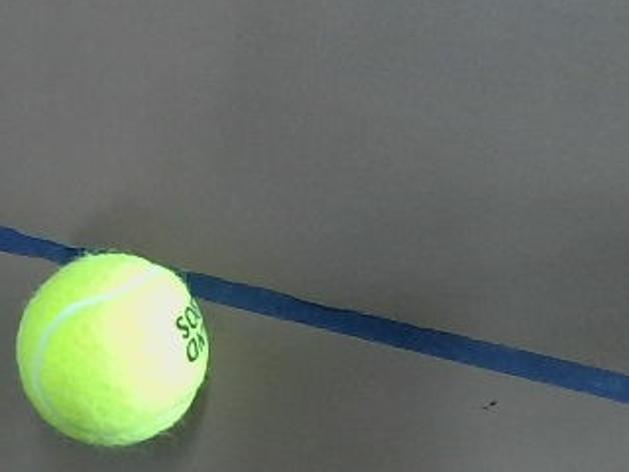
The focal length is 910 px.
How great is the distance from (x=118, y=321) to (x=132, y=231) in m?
0.070

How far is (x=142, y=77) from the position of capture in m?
0.364

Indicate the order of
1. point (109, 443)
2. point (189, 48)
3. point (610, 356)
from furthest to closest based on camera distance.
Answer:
point (189, 48)
point (610, 356)
point (109, 443)

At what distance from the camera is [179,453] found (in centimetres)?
35.8

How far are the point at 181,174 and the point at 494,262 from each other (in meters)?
0.126

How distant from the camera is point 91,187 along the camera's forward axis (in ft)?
1.200

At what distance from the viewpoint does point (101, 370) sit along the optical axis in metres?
0.296

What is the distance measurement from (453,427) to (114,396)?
0.421 feet

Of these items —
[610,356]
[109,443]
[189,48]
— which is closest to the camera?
[109,443]

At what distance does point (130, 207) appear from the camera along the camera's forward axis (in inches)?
14.30

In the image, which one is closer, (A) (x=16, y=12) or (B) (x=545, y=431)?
(B) (x=545, y=431)

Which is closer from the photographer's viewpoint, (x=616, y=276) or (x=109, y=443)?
(x=109, y=443)

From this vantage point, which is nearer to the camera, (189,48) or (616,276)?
(616,276)

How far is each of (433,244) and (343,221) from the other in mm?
36

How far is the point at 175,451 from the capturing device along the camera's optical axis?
1.175ft

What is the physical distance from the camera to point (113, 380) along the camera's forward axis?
0.975 ft

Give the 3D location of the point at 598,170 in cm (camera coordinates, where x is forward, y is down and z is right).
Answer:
(34.0, -2.4, 10.4)

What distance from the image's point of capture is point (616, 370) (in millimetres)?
337

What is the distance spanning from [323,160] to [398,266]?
0.050m

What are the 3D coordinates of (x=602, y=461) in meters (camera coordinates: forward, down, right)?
(0.336, 0.083, 0.106)

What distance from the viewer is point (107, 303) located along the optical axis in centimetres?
30.1

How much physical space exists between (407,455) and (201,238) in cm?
11.6

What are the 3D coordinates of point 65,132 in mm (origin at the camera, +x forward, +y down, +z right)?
(368, -42, -101)
